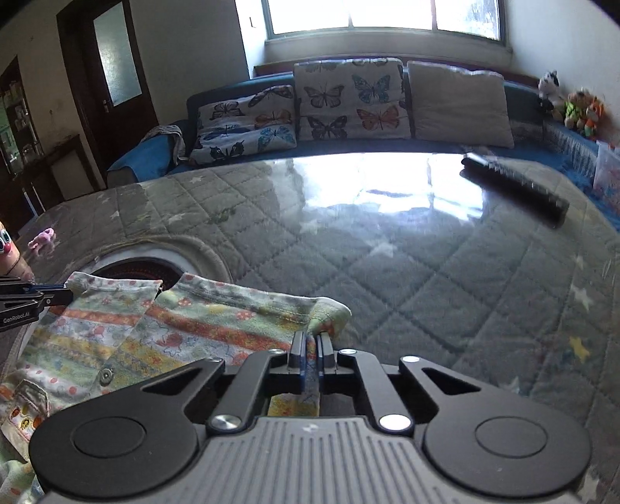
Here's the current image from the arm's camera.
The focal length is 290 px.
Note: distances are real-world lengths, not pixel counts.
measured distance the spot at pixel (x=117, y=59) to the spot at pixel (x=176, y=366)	2.83 metres.
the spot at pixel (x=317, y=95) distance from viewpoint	1.33 metres.
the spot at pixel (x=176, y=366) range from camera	0.17 metres.
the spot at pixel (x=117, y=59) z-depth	1.56 metres.
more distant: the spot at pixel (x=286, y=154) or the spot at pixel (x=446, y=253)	The spot at pixel (x=286, y=154).
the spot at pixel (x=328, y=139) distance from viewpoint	1.41 metres.
